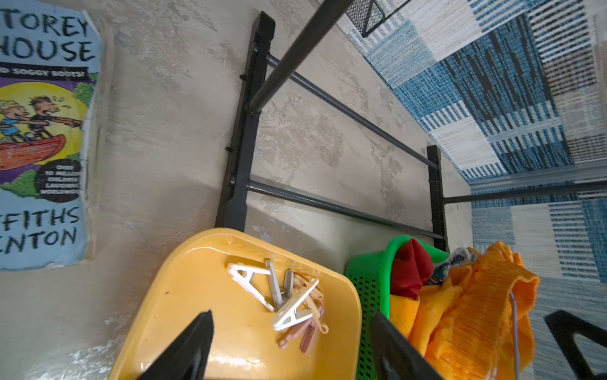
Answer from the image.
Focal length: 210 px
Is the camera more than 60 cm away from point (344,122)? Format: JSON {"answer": false}
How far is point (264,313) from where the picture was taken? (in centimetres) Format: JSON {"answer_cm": 25.4}
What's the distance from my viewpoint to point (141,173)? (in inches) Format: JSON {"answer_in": 8.0}
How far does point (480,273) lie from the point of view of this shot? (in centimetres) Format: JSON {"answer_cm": 30.7}
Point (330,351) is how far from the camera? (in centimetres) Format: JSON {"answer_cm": 27.0}
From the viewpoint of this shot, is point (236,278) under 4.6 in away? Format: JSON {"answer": false}
